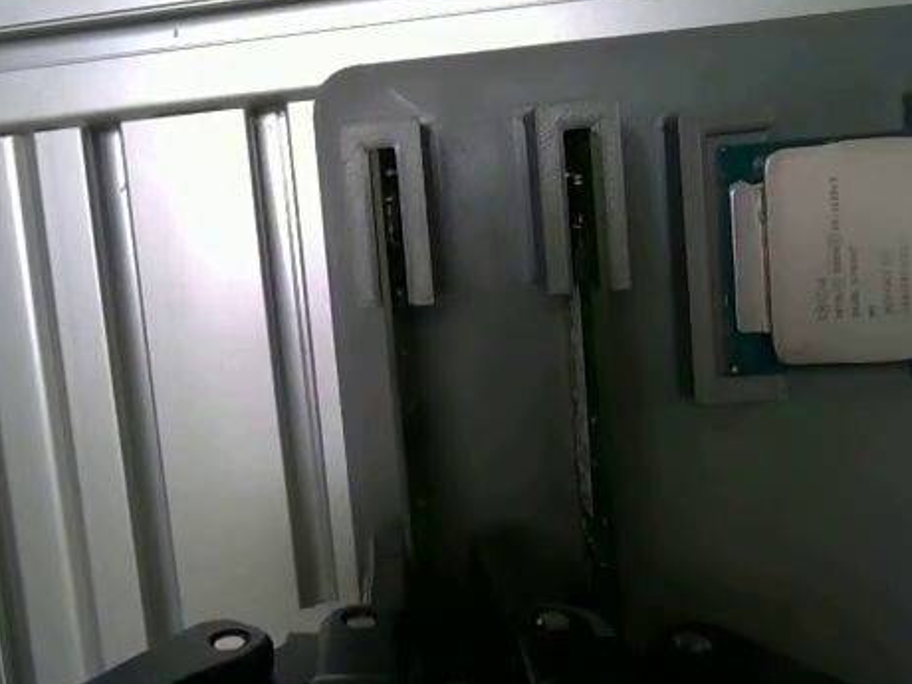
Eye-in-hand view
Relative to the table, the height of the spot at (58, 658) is 0.0 inches.
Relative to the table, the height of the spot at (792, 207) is 0.9 inches.
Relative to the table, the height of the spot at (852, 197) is 0.9 inches.
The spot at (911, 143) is 0.9 inches above the table.
